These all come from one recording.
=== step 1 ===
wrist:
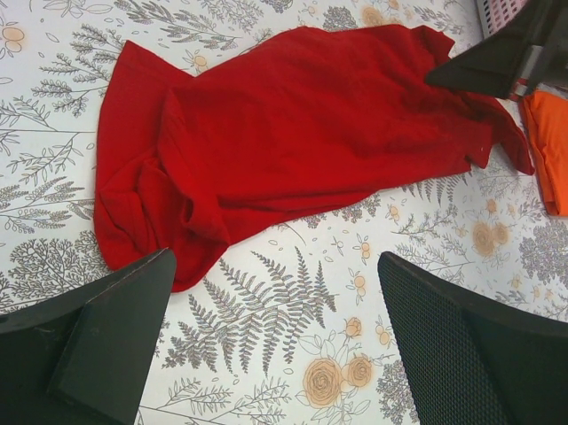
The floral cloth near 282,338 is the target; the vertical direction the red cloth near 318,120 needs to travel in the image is down.
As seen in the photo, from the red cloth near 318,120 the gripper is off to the left.
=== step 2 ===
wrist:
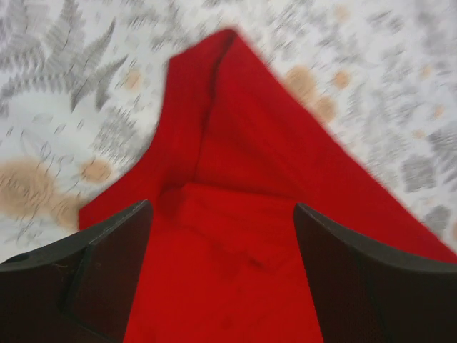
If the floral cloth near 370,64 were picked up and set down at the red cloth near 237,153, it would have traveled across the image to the left.
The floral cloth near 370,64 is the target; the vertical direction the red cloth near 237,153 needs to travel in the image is up.
